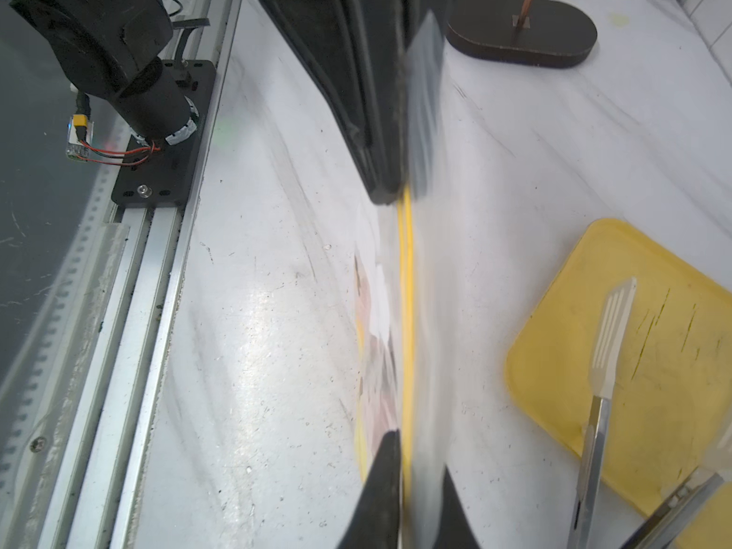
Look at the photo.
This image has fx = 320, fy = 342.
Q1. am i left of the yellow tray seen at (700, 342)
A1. yes

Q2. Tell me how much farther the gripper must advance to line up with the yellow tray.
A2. Roughly 7.1 inches.

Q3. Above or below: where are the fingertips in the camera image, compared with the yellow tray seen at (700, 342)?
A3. Below.

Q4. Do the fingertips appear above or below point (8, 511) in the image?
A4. Above.

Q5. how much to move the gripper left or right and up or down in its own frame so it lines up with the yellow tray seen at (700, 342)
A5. Right 11.0 inches and down 4.2 inches.

